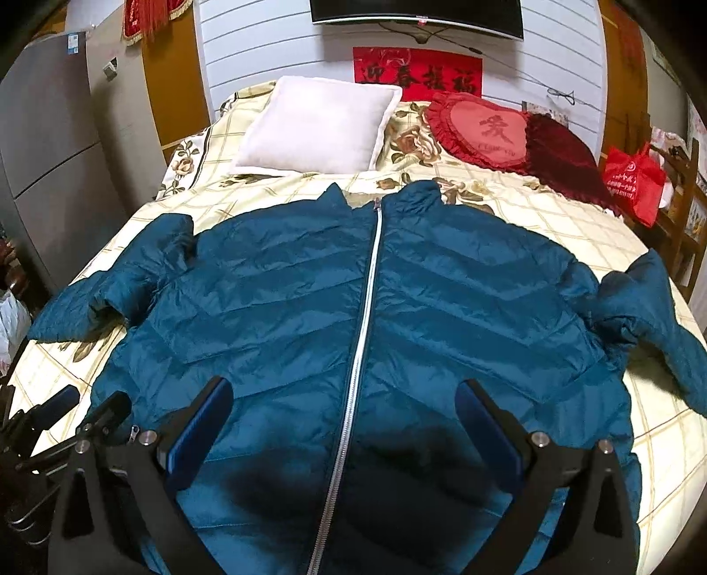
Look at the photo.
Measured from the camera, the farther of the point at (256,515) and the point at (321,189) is the point at (321,189).
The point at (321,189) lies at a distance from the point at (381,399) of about 18.3 inches.
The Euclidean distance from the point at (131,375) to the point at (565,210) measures 32.6 inches.
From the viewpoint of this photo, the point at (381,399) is 7.2 inches away.
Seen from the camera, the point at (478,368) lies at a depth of 7.4 inches.
